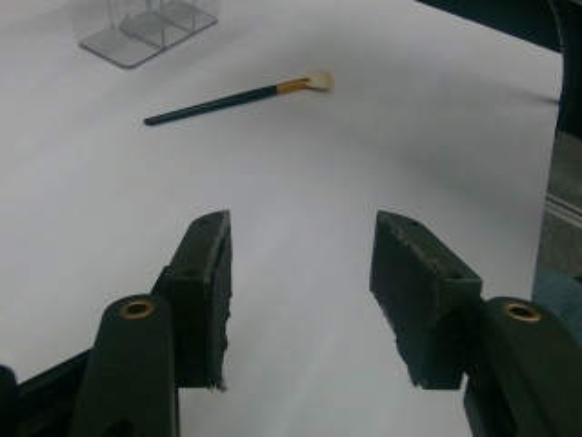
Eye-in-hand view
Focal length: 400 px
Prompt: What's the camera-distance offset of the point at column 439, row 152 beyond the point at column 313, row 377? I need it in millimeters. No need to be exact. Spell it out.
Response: one hundred twenty-eight millimetres

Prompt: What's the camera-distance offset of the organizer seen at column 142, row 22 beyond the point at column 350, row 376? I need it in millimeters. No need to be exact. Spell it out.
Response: one hundred twenty-one millimetres

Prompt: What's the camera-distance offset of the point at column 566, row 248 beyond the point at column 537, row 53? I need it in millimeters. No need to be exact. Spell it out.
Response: seven hundred fifty-one millimetres

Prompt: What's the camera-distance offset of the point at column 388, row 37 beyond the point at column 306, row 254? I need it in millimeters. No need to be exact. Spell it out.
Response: one hundred eighty-nine millimetres

